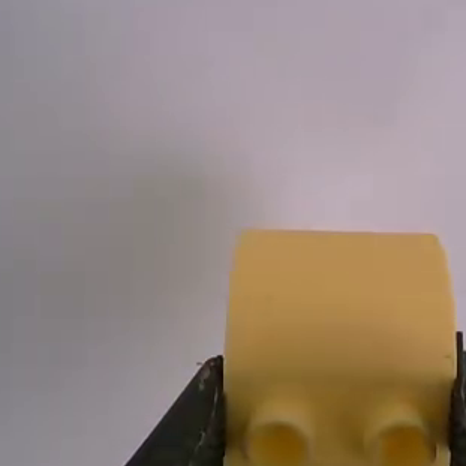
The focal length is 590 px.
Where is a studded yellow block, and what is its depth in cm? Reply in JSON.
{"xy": [339, 339], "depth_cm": 8.1}
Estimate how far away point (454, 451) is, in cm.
6.9
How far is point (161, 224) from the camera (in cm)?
14.0
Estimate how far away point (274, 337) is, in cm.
8.1
